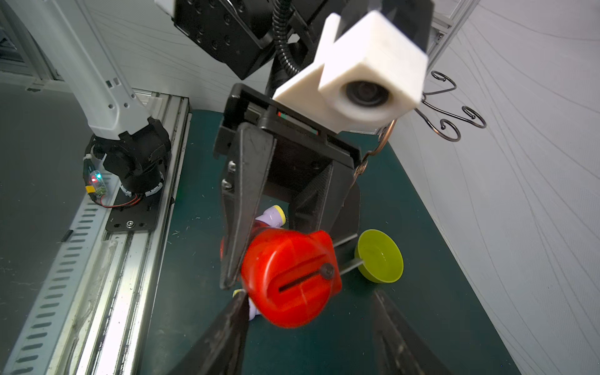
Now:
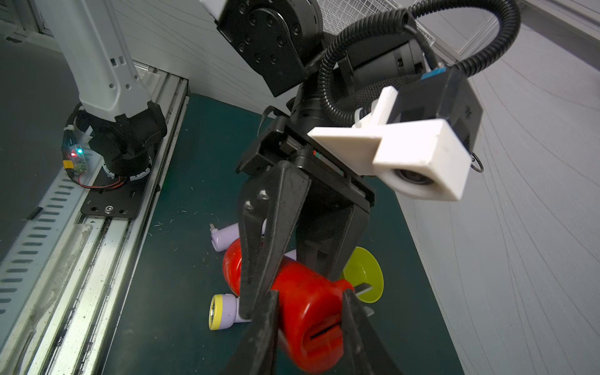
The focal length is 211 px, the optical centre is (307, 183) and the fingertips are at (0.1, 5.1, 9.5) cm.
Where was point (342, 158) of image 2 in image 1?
[310, 115]
